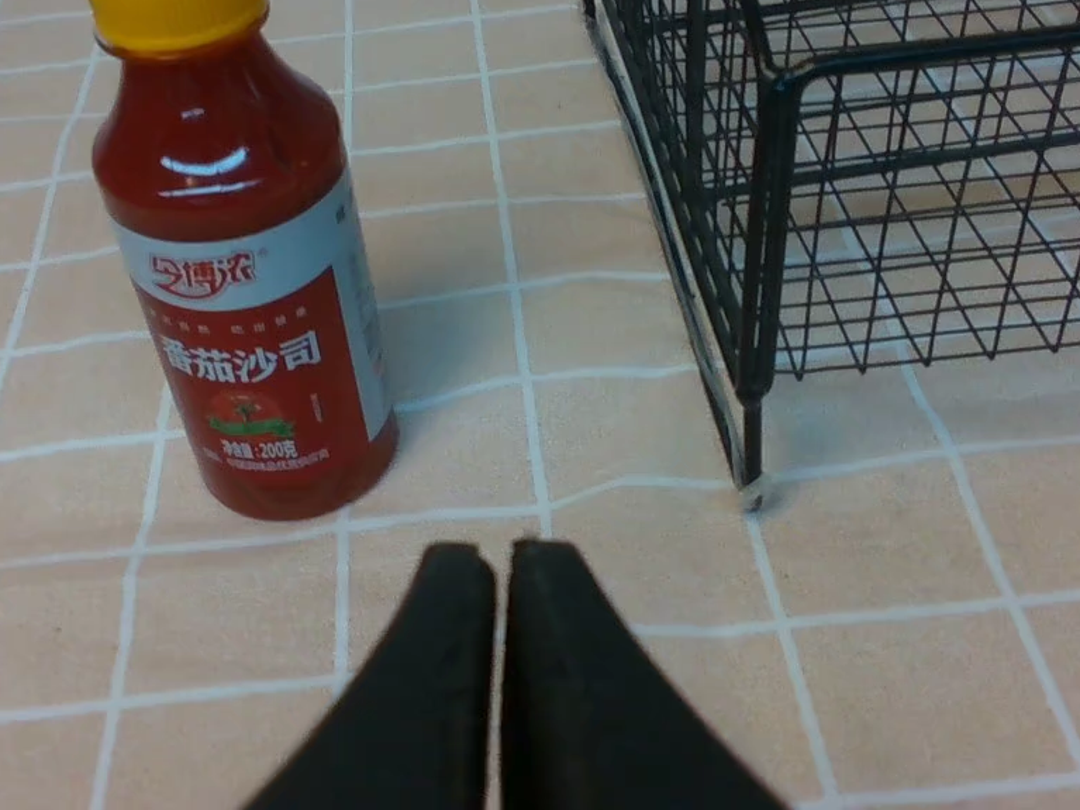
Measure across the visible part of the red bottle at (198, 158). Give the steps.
Real size: about 4.9 cm
Edges: (101, 192), (335, 111)
Apparent size = sqrt((335 - 101)^2 + (192 - 111)^2) = 248 px
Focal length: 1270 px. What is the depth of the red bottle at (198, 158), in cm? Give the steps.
Distance from the camera = focal length * real size / apparent size = 1270 * 4.9 / 248 = 25.1 cm
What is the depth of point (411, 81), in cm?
44.9
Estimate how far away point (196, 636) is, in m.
0.283
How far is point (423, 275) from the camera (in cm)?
36.8
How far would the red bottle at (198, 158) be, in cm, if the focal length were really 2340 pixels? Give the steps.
Distance from the camera = focal length * real size / apparent size = 2340 * 4.9 / 248 = 46.2 cm
